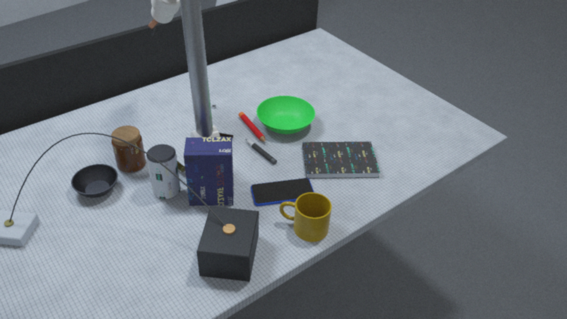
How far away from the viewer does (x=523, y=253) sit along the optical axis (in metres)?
2.193

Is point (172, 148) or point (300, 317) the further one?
point (300, 317)

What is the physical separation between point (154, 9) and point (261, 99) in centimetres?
44.6

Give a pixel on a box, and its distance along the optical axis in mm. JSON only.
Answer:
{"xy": [209, 170], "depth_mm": 1135}

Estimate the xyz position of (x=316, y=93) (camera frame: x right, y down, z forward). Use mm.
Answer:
(103, -203, 1587)

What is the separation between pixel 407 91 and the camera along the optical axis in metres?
1.617

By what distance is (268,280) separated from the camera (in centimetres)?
105.4

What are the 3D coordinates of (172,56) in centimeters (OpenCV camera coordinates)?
(-35.3, -32.7, 162.7)

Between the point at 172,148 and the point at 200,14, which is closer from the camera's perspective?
the point at 200,14

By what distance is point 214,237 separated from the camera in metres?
1.029

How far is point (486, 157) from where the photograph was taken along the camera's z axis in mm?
2679

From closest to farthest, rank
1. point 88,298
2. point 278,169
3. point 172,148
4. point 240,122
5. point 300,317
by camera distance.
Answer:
point 88,298 → point 172,148 → point 278,169 → point 240,122 → point 300,317

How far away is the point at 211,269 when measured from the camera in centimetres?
103.3

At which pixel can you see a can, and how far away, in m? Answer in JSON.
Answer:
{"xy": [160, 175], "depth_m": 1.163}

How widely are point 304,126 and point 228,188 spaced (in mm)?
318

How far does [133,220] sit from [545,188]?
2.110m

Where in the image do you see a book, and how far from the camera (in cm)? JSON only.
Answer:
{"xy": [340, 160], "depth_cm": 132.3}

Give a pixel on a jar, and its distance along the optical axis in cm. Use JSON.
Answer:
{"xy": [127, 152], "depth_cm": 123.6}

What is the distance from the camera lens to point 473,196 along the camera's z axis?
245.0cm

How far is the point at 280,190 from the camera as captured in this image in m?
1.245

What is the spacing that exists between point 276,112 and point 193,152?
1.410 feet
